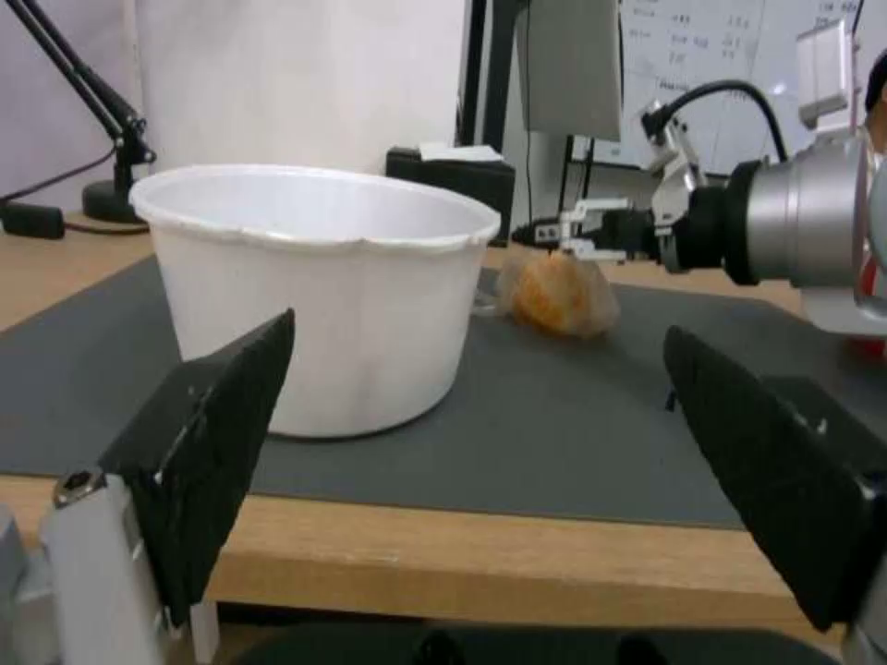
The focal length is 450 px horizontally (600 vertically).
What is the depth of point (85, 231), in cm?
52.2
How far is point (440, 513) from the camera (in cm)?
22.9
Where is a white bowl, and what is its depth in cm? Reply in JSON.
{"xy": [374, 259], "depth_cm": 21.6}
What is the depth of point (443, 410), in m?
0.302
